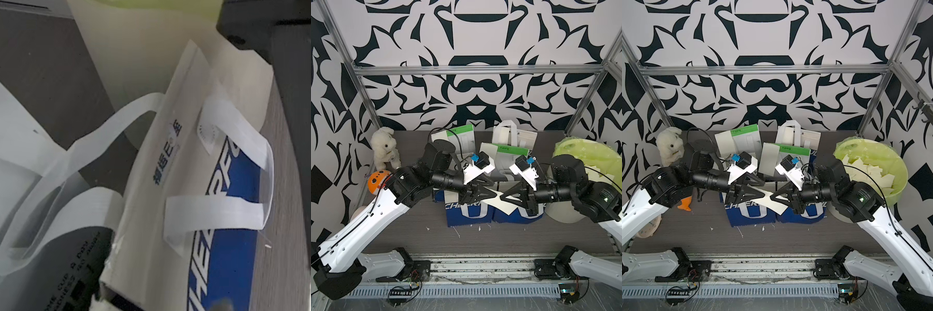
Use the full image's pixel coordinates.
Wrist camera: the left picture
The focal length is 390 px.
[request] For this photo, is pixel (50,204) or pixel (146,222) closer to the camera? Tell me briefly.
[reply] The closer one is pixel (146,222).
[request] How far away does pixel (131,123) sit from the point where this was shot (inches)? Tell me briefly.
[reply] Looks like 13.4 inches.
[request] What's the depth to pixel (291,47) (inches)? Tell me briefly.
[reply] 4.7 inches from the camera.
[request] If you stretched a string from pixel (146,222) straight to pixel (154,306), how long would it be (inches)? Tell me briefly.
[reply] Somewhere around 1.8 inches.
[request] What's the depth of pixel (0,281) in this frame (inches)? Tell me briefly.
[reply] Maybe 13.9 inches.
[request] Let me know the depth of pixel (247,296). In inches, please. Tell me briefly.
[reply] That's 15.5 inches.
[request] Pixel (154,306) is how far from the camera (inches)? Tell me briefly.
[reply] Its depth is about 10.2 inches.
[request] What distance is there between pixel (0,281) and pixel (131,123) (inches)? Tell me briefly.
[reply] roughly 5.4 inches
